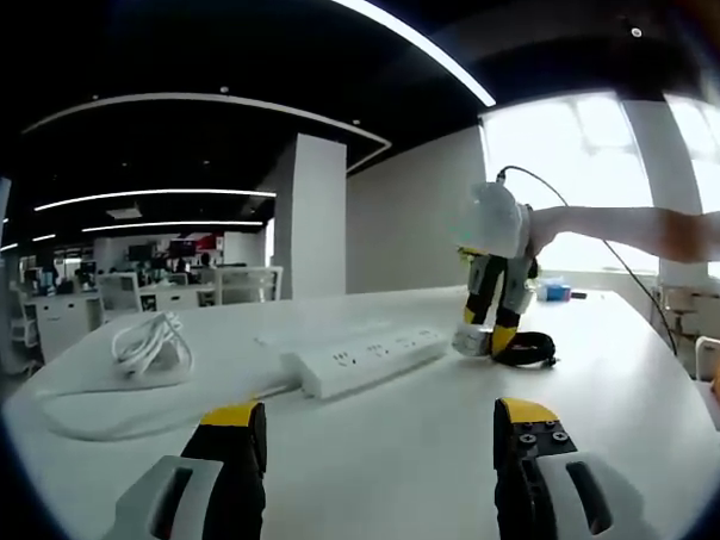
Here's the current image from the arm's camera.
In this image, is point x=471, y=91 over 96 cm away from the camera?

Yes

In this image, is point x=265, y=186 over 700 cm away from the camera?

No

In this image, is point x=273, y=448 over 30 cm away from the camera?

No

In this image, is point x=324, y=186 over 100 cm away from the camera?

Yes

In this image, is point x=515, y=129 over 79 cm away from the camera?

Yes

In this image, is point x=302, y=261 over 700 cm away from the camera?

No

